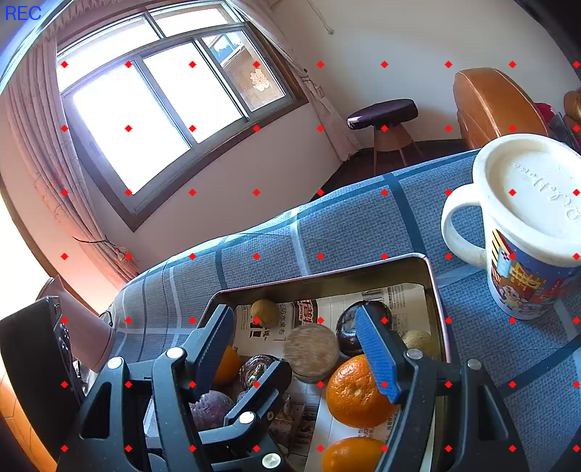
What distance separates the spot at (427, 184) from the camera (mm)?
164 millimetres.
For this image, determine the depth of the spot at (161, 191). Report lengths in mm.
1068 millimetres.
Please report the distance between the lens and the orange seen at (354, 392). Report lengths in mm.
100 millimetres.
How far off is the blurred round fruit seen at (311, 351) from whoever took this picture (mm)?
137 millimetres.
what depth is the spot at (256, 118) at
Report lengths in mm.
1520 millimetres.
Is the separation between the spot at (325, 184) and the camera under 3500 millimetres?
Yes.
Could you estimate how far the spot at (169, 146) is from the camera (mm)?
1145 millimetres.
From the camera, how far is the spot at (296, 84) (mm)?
1673 millimetres.
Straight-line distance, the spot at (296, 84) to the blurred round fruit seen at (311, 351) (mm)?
2239 millimetres.
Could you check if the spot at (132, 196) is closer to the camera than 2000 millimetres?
Yes.
